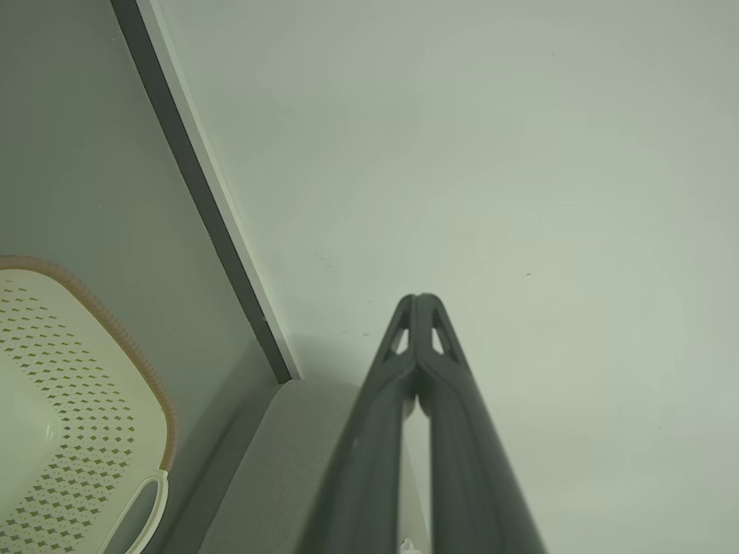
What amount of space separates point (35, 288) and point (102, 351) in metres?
0.086

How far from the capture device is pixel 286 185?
2.130 feet

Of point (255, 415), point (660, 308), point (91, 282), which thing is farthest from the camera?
point (255, 415)

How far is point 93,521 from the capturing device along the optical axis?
1.352 ft

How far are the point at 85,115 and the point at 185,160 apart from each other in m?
0.147

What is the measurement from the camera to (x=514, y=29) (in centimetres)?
47.8

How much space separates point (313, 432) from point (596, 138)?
687mm

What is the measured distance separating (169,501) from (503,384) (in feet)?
2.162

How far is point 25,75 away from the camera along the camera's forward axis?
459mm

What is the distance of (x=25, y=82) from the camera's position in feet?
1.506

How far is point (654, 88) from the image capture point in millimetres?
470

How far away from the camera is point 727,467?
2.444 ft

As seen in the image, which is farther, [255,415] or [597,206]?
[255,415]

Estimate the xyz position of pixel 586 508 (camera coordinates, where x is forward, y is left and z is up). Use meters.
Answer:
(0.906, -0.594, -0.641)

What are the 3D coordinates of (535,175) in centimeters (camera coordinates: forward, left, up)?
(56.2, -26.3, 16.2)

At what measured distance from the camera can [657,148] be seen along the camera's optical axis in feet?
1.651

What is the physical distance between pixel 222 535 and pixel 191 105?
2.172ft

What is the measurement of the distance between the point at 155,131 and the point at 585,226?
72.3 cm

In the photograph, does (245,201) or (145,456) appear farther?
(245,201)

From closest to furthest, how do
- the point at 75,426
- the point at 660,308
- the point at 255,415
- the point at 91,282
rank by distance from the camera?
1. the point at 75,426
2. the point at 91,282
3. the point at 660,308
4. the point at 255,415

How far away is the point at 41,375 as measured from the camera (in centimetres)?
41.2

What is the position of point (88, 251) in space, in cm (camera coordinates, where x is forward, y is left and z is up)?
(52.5, 37.0, 3.4)
